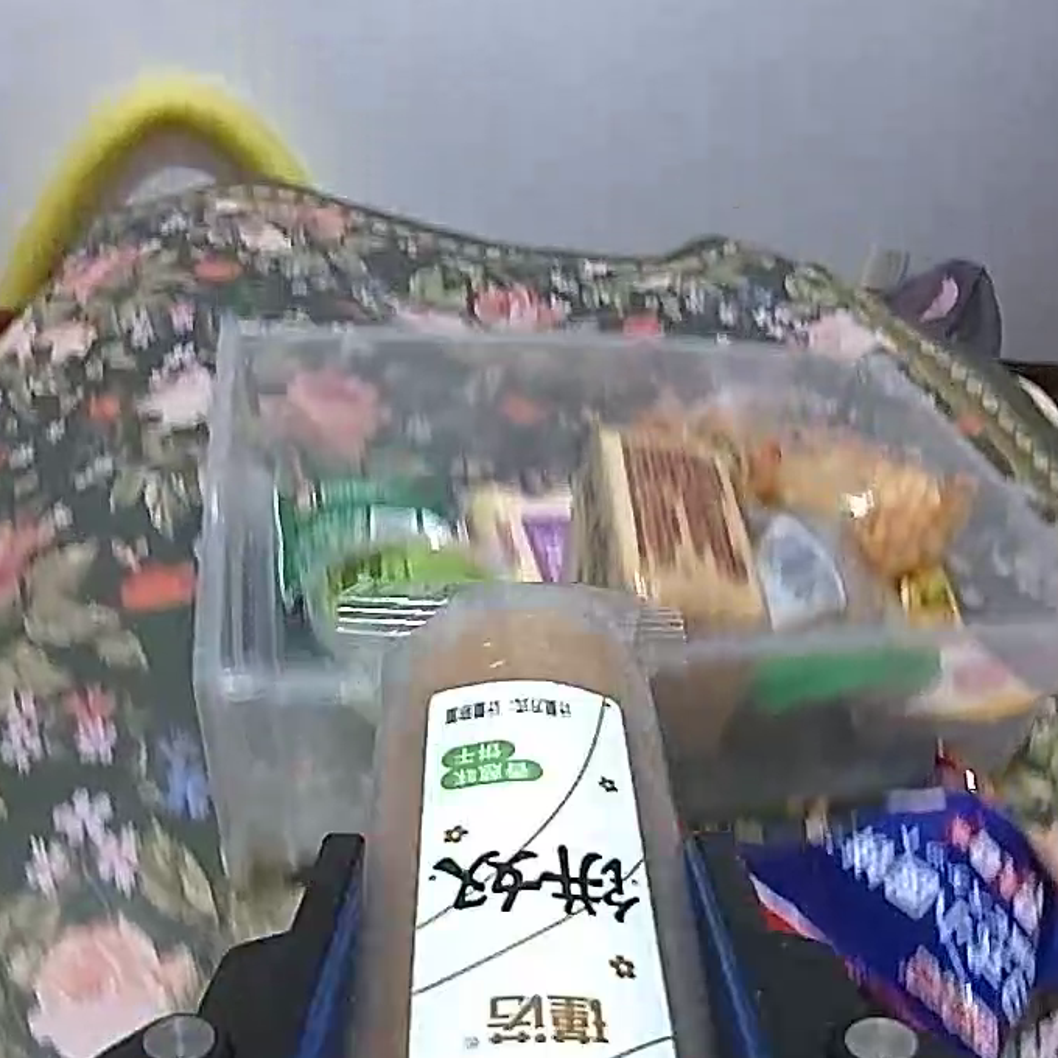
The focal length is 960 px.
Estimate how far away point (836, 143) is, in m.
1.455
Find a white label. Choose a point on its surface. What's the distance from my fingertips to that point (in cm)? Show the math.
Where the fingertips would meet: at (534, 865), depth ≈ 13.1 cm
White label: at (537, 962), depth ≈ 8.8 cm
Ahead = object depth - fingertip depth = 8.8 - 13.1 = -4.3 cm
Right of the fingertips ≈ 0.0 cm
Down from the fingertips ≈ -0.1 cm
Straight-line distance = sqrt(ahead^2 + right^2 + down^2) = sqrt((-4.3)^2 + 0.0^2 + (-0.1)^2) = 4.3 cm
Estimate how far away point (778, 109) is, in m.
1.389
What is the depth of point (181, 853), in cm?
23.3
